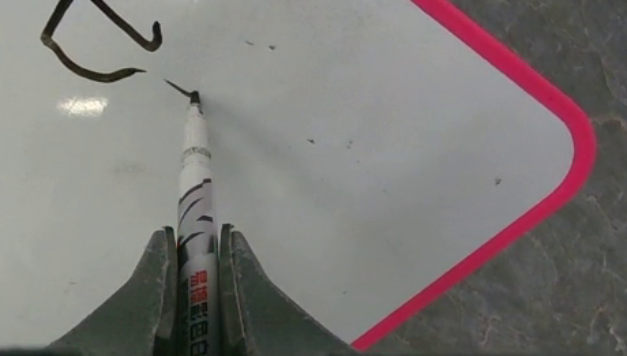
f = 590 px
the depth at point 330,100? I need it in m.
It's 0.185 meters away.
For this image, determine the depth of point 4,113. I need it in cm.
I'd estimate 18.8 centimeters.
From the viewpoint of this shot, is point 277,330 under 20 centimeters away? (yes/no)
yes
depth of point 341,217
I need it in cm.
Point 341,217 sits about 20.8 centimeters away.
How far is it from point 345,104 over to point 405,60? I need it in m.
roughly 0.022 meters
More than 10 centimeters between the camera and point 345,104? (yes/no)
yes
